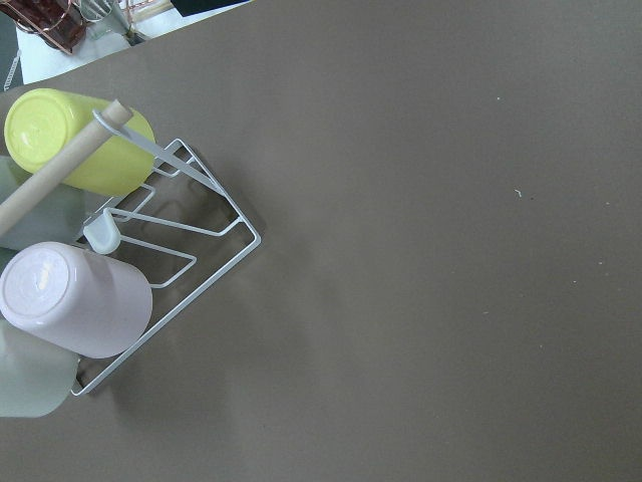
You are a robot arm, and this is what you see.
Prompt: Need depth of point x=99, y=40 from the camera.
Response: About 0.600 m

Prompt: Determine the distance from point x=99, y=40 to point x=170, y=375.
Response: About 0.443 m

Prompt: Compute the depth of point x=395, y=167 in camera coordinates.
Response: About 0.420 m

